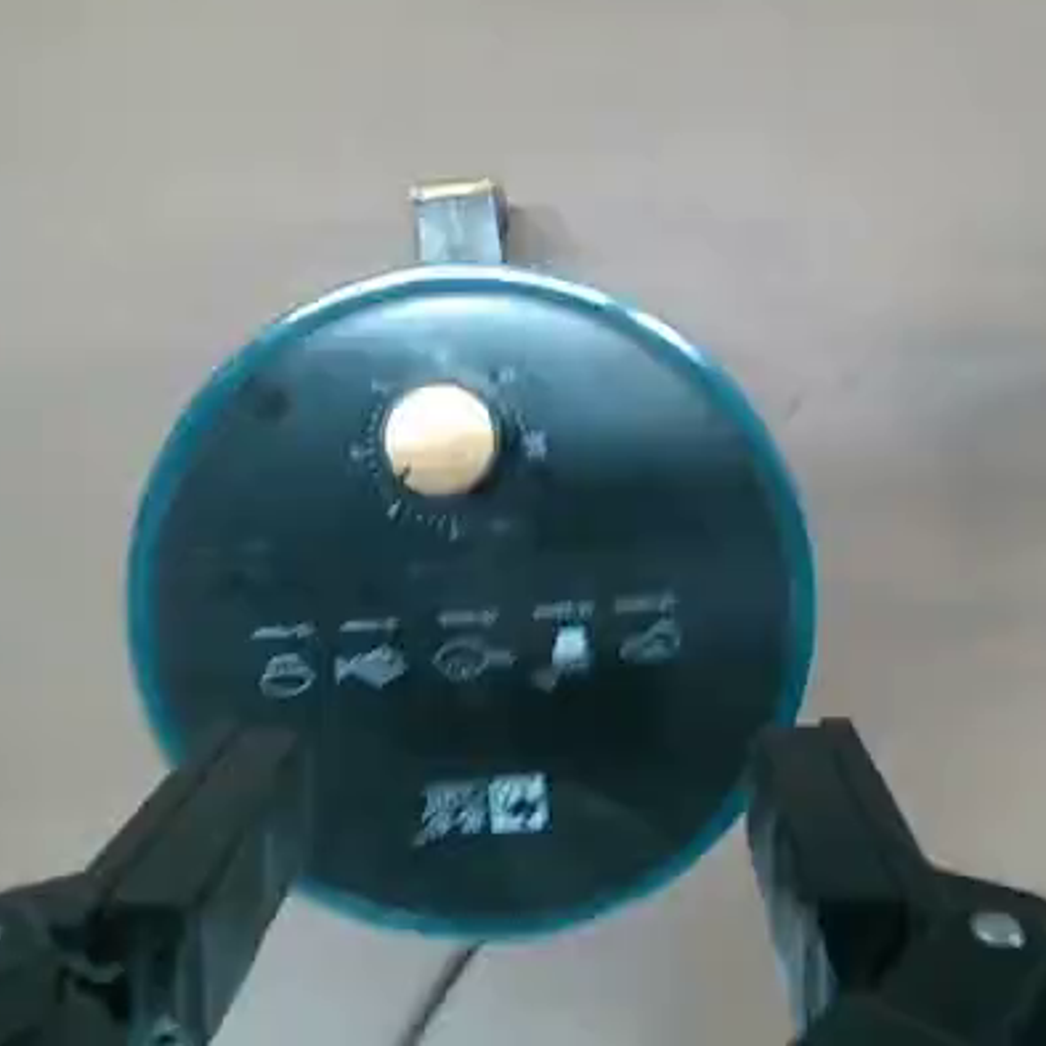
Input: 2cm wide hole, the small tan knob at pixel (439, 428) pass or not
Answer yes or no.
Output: No.
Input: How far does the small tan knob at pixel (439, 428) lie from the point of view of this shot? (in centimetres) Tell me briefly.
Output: Depth: 28.6cm.
